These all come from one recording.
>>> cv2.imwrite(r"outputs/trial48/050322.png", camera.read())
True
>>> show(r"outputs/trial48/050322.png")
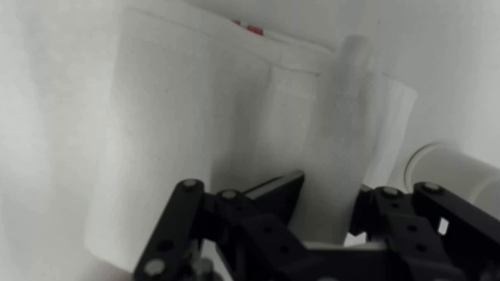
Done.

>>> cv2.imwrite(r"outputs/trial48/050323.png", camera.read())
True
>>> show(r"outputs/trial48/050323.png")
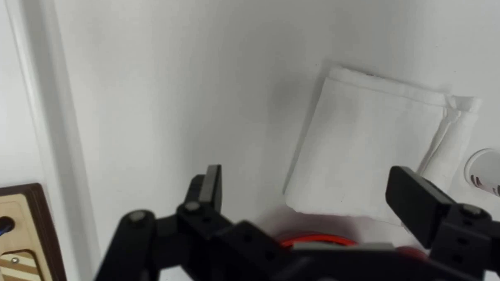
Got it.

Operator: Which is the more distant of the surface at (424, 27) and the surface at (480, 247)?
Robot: surface at (424, 27)
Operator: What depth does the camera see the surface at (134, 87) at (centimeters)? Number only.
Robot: 29.5
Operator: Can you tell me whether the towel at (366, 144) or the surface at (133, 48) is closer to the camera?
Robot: surface at (133, 48)
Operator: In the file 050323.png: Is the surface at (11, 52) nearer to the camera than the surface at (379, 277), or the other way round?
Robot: surface at (379, 277)
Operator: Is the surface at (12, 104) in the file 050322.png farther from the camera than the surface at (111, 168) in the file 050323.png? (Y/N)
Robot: N
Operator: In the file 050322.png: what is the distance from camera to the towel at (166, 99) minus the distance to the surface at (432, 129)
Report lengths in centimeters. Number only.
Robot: -4.2
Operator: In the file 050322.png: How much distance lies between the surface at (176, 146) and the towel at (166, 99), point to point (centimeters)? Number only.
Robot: 2.9
